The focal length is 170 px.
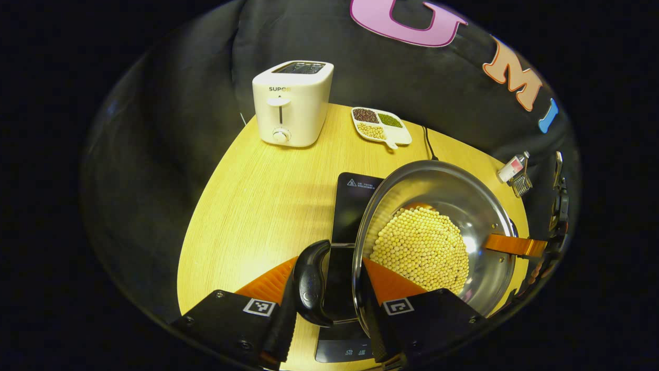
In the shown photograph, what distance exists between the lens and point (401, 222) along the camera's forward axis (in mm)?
204

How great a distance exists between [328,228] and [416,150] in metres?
0.329

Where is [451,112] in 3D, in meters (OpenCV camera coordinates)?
(0.391, -0.271, 0.385)

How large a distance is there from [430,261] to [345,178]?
0.597 ft

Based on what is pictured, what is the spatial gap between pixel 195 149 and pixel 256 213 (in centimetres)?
38.9

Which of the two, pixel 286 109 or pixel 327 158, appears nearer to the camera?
pixel 286 109

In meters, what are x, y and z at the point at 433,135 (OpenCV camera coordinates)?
(0.344, -0.192, 0.458)

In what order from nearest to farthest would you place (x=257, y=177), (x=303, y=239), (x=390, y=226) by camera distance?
(x=390, y=226), (x=303, y=239), (x=257, y=177)

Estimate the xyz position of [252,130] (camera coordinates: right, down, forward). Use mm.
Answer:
(-187, -152, 361)

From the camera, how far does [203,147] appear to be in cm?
42.9

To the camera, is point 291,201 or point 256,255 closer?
point 256,255

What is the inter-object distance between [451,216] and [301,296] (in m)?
0.249

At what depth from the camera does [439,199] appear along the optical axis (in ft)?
0.699

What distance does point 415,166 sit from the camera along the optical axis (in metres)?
0.167

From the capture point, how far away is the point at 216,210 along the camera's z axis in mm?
239

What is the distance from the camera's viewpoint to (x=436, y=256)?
0.579ft

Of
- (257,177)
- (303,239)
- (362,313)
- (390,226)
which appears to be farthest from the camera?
(257,177)

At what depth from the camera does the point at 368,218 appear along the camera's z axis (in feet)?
0.441

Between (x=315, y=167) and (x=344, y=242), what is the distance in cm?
17.7

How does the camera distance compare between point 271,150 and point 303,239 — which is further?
point 271,150

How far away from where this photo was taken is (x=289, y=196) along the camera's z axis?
0.273 meters

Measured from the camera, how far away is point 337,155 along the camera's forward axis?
344mm

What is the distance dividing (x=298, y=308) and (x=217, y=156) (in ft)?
2.100
